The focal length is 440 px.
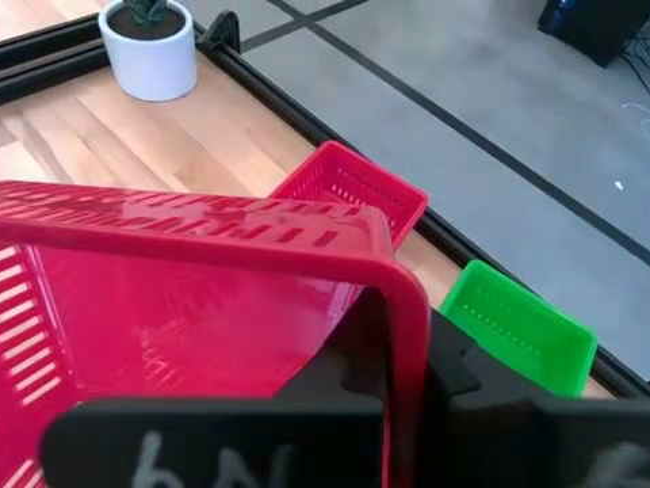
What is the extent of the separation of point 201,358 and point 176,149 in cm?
35.2

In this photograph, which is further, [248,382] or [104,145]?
[104,145]

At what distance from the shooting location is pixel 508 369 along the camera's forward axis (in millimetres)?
67

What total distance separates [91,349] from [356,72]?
1974 millimetres

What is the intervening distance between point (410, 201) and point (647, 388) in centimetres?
26.8

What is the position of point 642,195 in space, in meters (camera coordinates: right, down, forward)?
(1.287, -0.195, 1.728)

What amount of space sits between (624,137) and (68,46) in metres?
2.170

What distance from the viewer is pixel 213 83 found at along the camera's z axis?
547 millimetres

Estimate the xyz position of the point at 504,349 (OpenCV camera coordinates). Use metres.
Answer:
(0.156, 0.091, 0.377)

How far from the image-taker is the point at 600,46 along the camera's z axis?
2074mm

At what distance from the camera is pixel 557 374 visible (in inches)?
13.57

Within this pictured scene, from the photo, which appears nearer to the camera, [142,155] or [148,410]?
[148,410]

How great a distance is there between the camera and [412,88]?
6.388 feet

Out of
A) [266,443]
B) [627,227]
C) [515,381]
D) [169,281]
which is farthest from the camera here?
[627,227]

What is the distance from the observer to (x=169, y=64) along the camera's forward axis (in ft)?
1.590

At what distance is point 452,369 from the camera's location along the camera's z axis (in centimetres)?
6.7

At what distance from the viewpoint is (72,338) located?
7.61 inches

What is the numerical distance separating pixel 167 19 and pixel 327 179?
10.21 inches

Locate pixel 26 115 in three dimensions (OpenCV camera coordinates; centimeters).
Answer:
(-32.4, -13.9, 48.1)

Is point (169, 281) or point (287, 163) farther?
point (287, 163)

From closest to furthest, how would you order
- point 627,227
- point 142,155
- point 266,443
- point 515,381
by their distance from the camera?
point 266,443 → point 515,381 → point 142,155 → point 627,227

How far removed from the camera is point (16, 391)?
0.182 meters

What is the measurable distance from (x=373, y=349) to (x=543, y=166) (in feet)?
6.317
